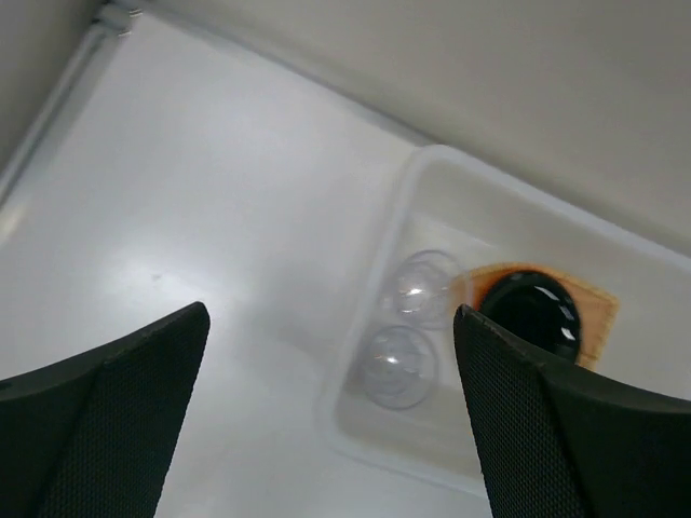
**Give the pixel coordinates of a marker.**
Can't see any marker.

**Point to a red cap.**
Can't see any red cap.

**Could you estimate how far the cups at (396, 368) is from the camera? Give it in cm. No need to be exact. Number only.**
51

